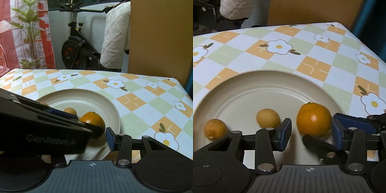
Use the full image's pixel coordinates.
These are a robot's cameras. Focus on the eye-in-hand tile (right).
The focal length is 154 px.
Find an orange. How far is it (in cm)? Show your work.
Location: (314, 120)
Opposite edges: (312, 136), (316, 103)
Size in pixels = √((316 − 312)² + (136 − 103)²) = 33 px
Physical size ≈ 3.7 cm
Distance = focal length × physical size ÷ size in pixels = 154 × 3.7 ÷ 33 = 17.3 cm
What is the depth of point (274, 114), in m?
0.173
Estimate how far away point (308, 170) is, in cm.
5.8
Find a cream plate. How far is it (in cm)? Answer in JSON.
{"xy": [264, 88], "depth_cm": 21.8}
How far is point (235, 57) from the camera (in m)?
0.261
